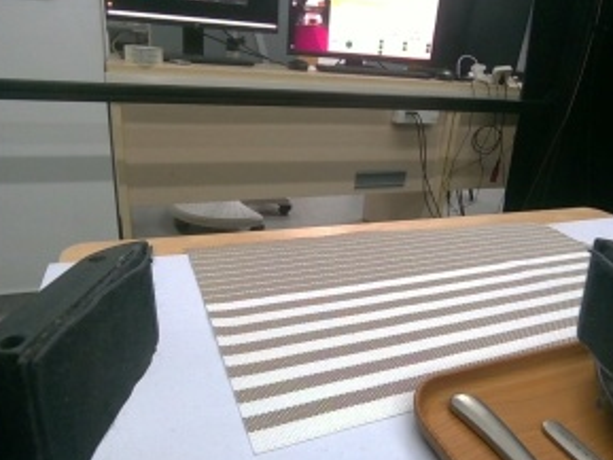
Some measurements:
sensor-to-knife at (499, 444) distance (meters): 0.23
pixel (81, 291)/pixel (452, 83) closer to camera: pixel (81, 291)
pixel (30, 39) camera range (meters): 1.15
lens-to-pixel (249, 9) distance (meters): 1.69
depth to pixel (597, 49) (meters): 1.35
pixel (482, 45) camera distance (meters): 1.91
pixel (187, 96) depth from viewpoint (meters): 1.07
